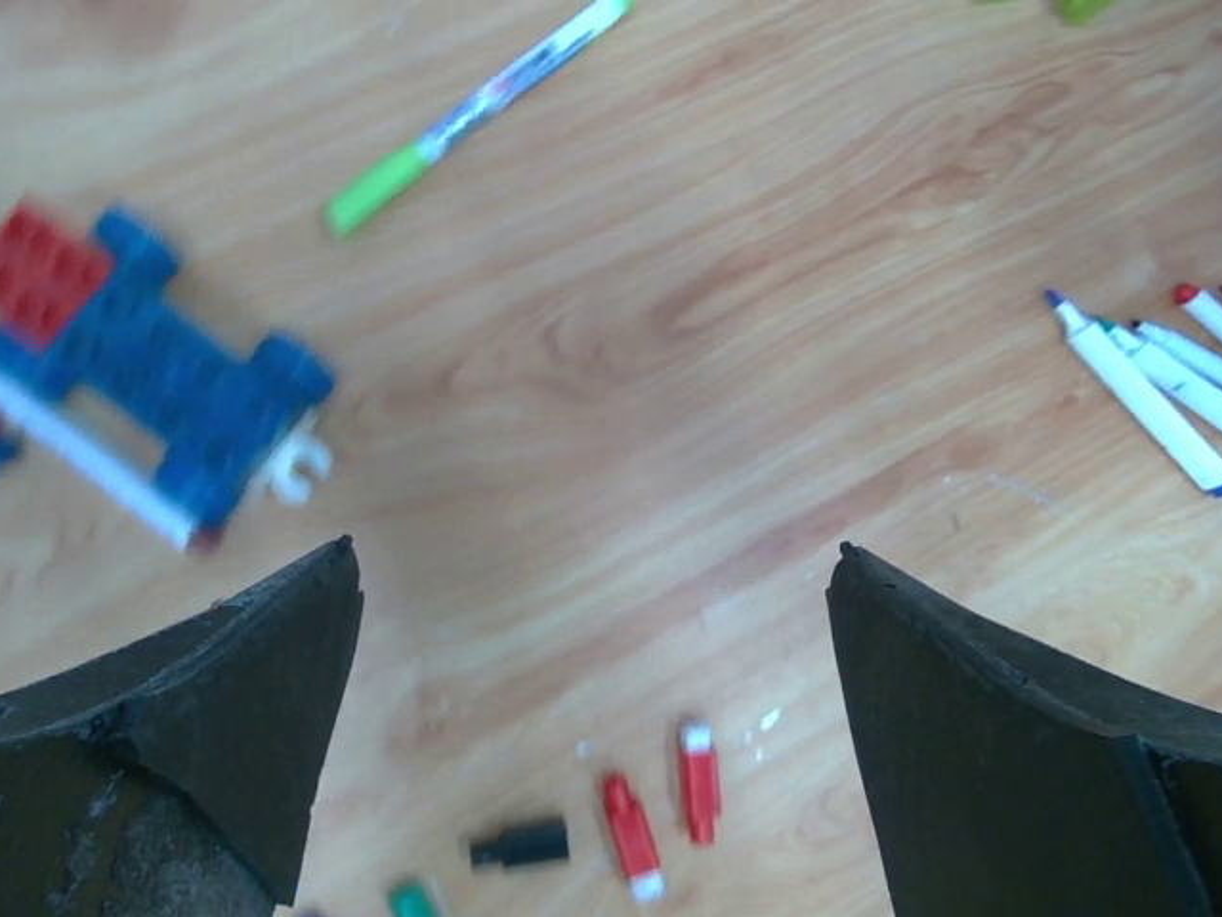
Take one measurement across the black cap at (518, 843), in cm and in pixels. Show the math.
True size ≈ 3.2 cm
Endpoints: (471, 850), (566, 837)
Size in the image = √((566 − 471)² + (850 − 837)²) = 96 px
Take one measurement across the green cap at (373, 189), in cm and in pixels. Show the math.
True size ≈ 3.9 cm
Endpoints: (331, 223), (419, 153)
Size in the image = √((419 − 331)² + (223 − 153)²) = 112 px
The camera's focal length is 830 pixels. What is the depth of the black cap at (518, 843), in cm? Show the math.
Distance from the camera = focal length × true size / size in the image = 830 × 3.2 / 96 = 27.7 cm
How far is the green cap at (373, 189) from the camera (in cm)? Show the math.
Distance from the camera = focal length × true size / size in the image = 830 × 3.9 / 112 = 28.9 cm
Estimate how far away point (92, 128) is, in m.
0.279
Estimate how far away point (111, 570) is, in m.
0.271
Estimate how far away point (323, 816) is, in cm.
27.6
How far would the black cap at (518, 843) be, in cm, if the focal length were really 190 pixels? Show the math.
Distance from the camera = focal length × true size / size in the image = 190 × 3.2 / 96 = 6.3 cm
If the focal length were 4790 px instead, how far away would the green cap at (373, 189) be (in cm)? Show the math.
Distance from the camera = focal length × true size / size in the image = 4790 × 3.9 / 112 = 166.8 cm
